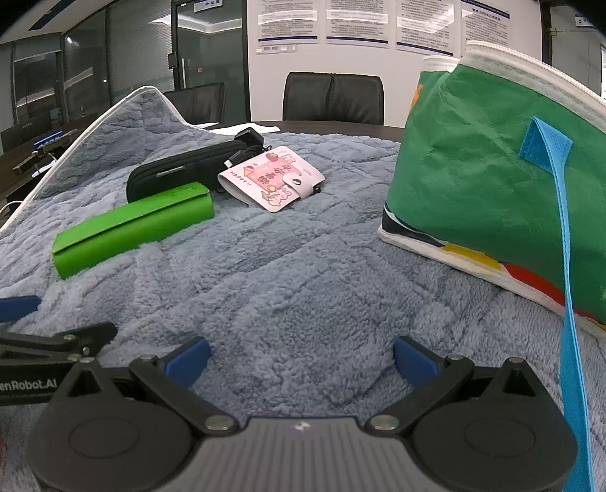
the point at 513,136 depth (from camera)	9.8 centimeters
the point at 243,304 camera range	15.4 centimeters
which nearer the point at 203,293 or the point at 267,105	the point at 203,293
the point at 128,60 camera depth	238.1 centimeters
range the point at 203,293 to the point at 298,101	128.3 centimeters
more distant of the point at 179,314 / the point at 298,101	the point at 298,101
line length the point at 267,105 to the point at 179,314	311.3 centimeters
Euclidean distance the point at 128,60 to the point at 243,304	424.4 centimeters
